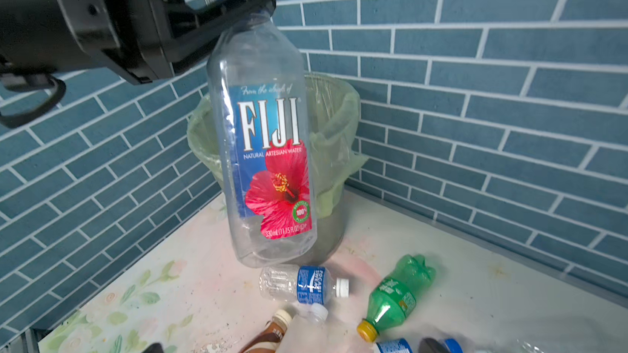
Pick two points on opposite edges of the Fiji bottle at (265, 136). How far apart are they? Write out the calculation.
Real size ≈ 5.3 cm
Opposite edges: (219, 143), (308, 131)
Apparent size = √((308 - 219)² + (143 - 131)²) = 90 px
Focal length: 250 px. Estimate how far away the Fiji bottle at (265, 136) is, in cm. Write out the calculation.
Distance = focal length × real size / apparent size = 250 × 5.3 / 90 = 14.7 cm
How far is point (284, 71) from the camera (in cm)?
14.1
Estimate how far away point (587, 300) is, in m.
0.398
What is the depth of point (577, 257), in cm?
41.7
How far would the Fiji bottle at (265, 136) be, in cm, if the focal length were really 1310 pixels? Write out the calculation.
Distance = focal length × real size / apparent size = 1310 × 5.3 / 90 = 77.1 cm
